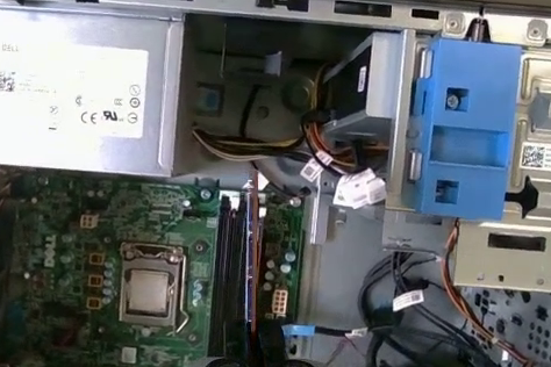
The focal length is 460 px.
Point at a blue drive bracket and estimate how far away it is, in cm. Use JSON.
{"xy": [462, 121], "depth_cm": 21.1}
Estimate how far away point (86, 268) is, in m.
0.375
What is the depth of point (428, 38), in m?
0.217
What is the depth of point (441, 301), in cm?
38.7
